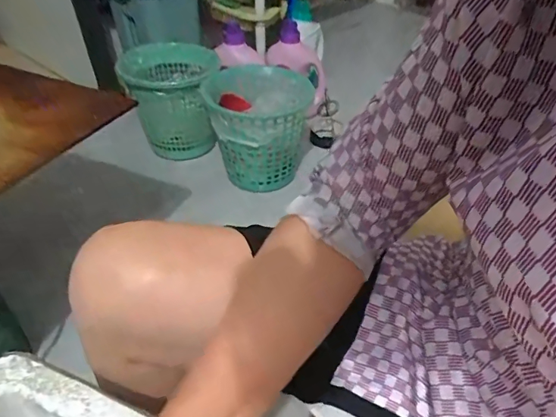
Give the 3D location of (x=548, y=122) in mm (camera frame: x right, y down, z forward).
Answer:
(134, -43, 209)

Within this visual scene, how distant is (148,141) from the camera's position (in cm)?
110.1

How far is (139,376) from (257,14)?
1.138m

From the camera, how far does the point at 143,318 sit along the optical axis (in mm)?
339

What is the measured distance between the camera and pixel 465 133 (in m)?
0.247

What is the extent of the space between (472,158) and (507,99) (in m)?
0.041

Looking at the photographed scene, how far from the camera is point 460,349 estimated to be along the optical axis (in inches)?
12.01

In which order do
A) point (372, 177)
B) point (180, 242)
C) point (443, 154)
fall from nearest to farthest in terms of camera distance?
point (443, 154), point (372, 177), point (180, 242)

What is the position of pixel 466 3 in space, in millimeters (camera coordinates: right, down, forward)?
(98, -106, 225)

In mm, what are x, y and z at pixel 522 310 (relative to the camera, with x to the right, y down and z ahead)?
(113, 47, 190)

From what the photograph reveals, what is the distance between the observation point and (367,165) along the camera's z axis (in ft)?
0.970

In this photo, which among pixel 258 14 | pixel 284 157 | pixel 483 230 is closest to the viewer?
pixel 483 230

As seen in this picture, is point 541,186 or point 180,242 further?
point 180,242

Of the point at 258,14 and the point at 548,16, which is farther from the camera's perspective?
the point at 258,14

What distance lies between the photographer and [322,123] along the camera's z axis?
50.57 inches

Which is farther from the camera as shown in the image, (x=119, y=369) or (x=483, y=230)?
(x=119, y=369)

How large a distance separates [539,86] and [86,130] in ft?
1.900

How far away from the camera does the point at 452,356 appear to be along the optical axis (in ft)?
1.005

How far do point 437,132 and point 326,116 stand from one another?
0.979m

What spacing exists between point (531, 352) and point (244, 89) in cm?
95.3

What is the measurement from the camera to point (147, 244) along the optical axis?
1.149 ft

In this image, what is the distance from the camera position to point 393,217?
31.4 cm

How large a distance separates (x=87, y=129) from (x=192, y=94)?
1.573 feet
